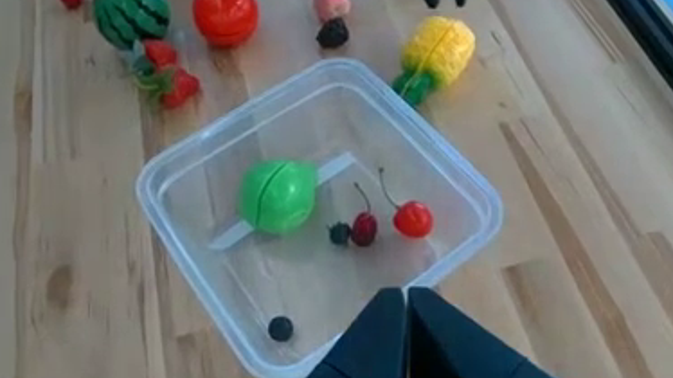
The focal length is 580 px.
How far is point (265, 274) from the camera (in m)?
0.392
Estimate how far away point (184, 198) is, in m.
0.427
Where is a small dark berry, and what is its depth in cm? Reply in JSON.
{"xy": [281, 328], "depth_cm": 36.5}
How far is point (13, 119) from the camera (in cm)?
47.4
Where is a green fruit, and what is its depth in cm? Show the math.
Location: (278, 189)
Endpoints: (240, 197), (314, 197)
Apparent span = 314 − 240 = 74 px
True span ≈ 4.8 cm
Depth = focal length × true span ÷ apparent span = 580 × 4.8 ÷ 74 = 37.6 cm
